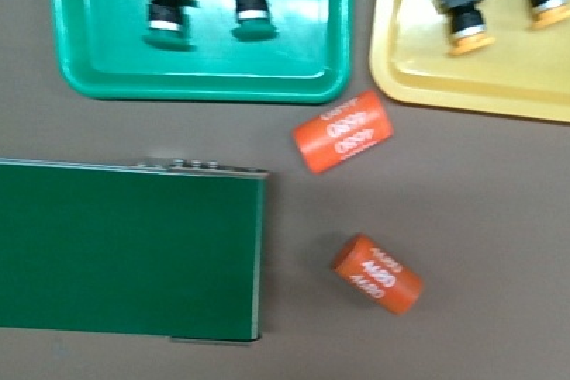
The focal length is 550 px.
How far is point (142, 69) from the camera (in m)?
0.492
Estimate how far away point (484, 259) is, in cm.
55.8
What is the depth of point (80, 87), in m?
0.474
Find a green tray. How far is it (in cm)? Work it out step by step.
Location: (203, 65)
Opposite edges: (51, 7), (352, 7)
Apparent span = 352 - 51 = 301 px
True span ≈ 25.4 cm
Distance from the camera = focal length × true span / apparent span = 550 × 25.4 / 301 = 46.4 cm
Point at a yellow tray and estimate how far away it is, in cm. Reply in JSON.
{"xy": [541, 73], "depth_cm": 50.4}
